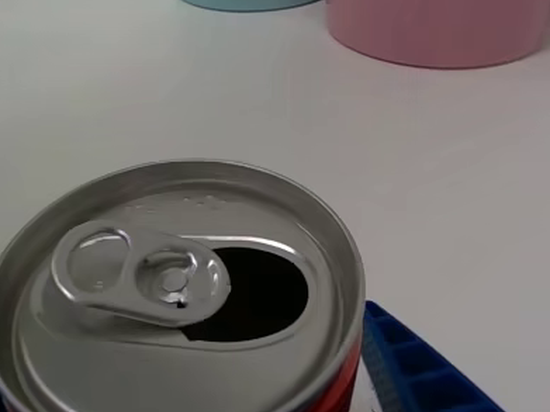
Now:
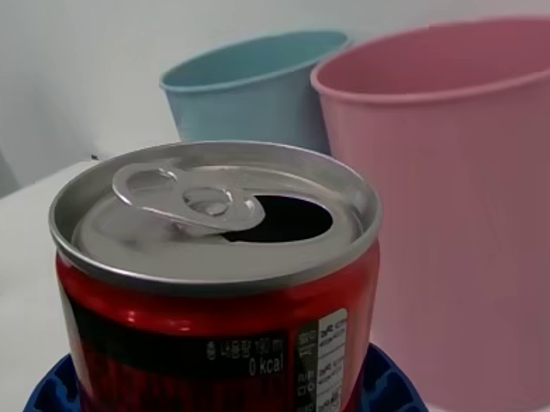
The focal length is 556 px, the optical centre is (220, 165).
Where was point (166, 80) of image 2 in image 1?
out of view
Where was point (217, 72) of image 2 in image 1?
out of view
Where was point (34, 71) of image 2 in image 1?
out of view
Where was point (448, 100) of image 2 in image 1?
out of view
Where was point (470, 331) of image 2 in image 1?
out of view
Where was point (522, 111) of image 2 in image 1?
out of view
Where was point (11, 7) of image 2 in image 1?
out of view
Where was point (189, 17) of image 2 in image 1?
out of view
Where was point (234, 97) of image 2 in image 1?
out of view
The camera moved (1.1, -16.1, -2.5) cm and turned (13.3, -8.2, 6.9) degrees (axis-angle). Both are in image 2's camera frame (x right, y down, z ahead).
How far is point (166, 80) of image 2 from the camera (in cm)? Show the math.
Match in image 1: out of view, so can't triangulate
Depth by eye ≈ 47.9 cm
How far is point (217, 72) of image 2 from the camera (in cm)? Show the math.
Match in image 1: out of view, so can't triangulate
Depth by eye ≈ 53.1 cm
